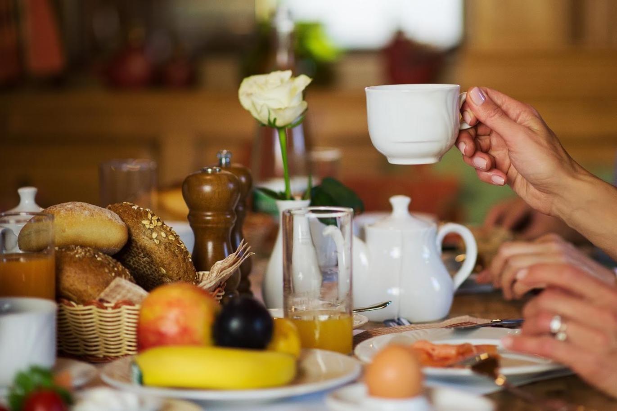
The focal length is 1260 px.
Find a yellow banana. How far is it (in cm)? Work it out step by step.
Position in the image: (213, 368)
Edge pixels: (133, 364), (295, 369)
Span in the image = √((295 − 133)² + (369 − 364)²) = 162 px
Real span ≈ 14.3 cm
Depth = focal length × real span ÷ span in the image = 1260 × 14.3 ÷ 162 = 111.2 cm
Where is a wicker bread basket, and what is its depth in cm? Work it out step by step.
Position in the image: (122, 315)
Edge pixels: (59, 347), (252, 254)
Span in the image = √((252 − 59)² + (347 − 254)²) = 214 px
Real span ≈ 21.5 cm
Depth = focal length × real span ÷ span in the image = 1260 × 21.5 ÷ 214 = 126.6 cm
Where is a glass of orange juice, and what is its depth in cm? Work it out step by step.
Position in the image: (318, 276)
Edge pixels: (313, 207), (324, 349)
Span in the image = √((324 − 313)² + (349 − 207)²) = 142 px
Real span ≈ 14.5 cm
Depth = focal length × real span ÷ span in the image = 1260 × 14.5 ÷ 142 = 128.7 cm
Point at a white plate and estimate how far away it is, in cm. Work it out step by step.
Position in the image: (304, 382)
Edge pixels: (104, 381), (359, 371)
Span in the image = √((359 − 104)² + (381 − 371)²) = 255 px
Real span ≈ 23.2 cm
Depth = focal length × real span ÷ span in the image = 1260 × 23.2 ÷ 255 = 114.6 cm
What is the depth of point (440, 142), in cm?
140.3
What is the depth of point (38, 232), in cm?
122.4
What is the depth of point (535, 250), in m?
1.30
